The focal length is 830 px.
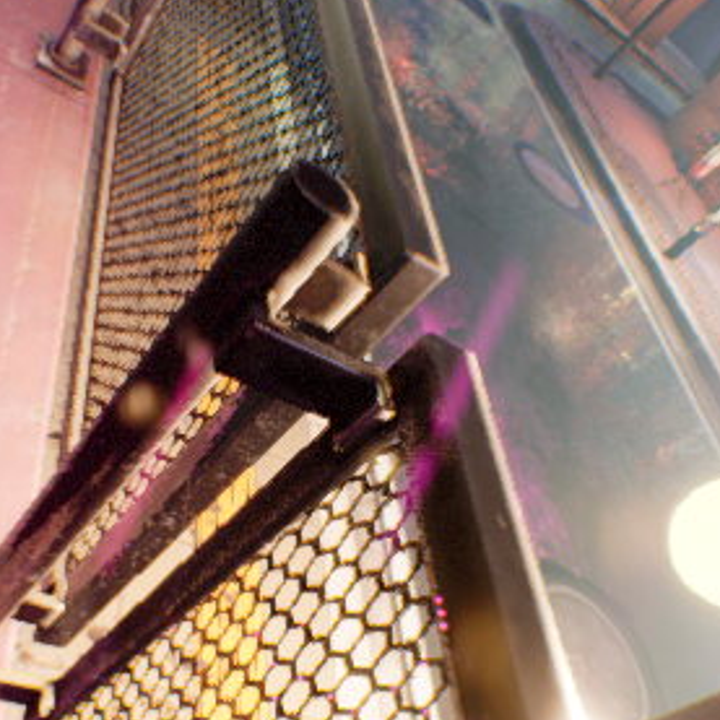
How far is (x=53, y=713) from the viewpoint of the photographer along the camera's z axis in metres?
1.38

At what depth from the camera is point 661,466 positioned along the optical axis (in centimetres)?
807

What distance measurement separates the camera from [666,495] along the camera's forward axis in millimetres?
7723

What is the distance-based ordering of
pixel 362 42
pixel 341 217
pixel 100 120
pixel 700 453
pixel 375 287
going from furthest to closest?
1. pixel 700 453
2. pixel 100 120
3. pixel 362 42
4. pixel 375 287
5. pixel 341 217

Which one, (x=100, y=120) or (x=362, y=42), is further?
(x=100, y=120)

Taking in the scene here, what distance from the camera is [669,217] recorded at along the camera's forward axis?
1438 cm

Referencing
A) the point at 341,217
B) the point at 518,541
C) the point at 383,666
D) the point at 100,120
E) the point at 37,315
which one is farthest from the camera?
the point at 100,120

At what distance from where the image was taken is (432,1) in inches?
559

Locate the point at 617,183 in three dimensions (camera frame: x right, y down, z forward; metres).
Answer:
(3.84, -2.59, 13.46)

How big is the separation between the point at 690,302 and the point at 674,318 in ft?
2.09

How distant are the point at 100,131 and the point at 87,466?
4445 mm

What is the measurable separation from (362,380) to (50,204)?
6.84ft

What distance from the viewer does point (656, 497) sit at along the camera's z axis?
754 centimetres

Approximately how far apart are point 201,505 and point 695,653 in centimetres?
590

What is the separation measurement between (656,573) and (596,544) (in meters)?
0.71

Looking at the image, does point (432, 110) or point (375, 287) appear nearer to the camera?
point (375, 287)

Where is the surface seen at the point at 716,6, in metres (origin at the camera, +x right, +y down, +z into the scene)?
(13.40, -13.25, 34.91)

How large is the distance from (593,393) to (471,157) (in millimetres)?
3591

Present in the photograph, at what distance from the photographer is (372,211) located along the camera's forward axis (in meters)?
1.14

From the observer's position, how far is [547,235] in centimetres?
1030

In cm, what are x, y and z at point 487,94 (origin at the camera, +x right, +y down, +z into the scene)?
(176, -373, 1266)

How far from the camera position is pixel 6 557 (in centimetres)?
122

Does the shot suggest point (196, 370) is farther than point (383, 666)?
No
